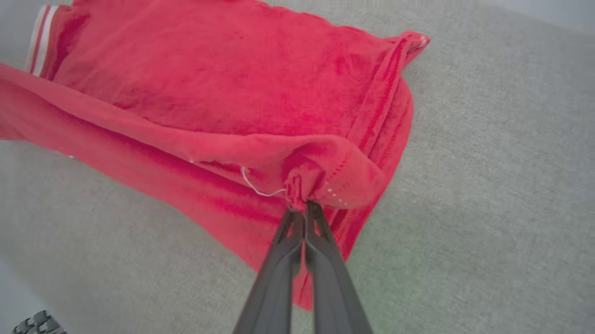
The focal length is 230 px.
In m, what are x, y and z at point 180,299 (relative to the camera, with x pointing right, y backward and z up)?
(-0.096, -0.186, -0.112)

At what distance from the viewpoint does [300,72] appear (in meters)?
0.196

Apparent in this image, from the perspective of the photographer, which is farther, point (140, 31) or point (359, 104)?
point (140, 31)

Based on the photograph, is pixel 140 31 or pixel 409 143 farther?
pixel 140 31

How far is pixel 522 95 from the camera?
7.25 inches

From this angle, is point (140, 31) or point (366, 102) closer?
point (366, 102)

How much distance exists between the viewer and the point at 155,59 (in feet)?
0.738

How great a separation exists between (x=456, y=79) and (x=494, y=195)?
101 mm

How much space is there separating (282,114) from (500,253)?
19.0 centimetres

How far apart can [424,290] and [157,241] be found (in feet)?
0.705

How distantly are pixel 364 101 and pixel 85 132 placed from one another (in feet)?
0.859

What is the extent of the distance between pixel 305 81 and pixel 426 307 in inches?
7.53

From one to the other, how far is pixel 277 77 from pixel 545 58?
0.245m

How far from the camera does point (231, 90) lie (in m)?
0.203

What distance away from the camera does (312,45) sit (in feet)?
0.658

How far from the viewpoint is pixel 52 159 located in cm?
24.2

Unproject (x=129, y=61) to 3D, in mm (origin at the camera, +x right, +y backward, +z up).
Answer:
(-173, -230, 108)

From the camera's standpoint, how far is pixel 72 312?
21.7 centimetres

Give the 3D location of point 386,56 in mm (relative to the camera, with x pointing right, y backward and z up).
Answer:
(70, -176, 85)

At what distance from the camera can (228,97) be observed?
0.661 feet

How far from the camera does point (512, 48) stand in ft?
0.656
